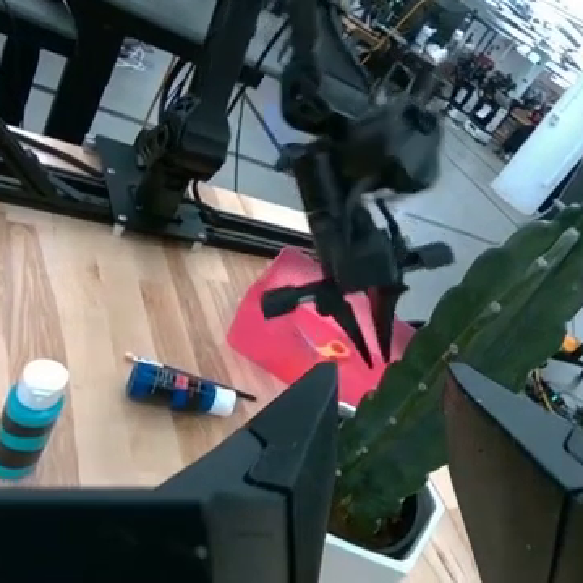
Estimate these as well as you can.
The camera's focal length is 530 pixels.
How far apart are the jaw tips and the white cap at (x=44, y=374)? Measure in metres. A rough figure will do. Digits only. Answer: 0.32
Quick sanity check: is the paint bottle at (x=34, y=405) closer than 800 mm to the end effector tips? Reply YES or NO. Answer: YES
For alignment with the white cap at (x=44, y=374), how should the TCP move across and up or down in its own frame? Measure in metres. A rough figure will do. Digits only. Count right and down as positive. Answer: [-0.21, 0.12]
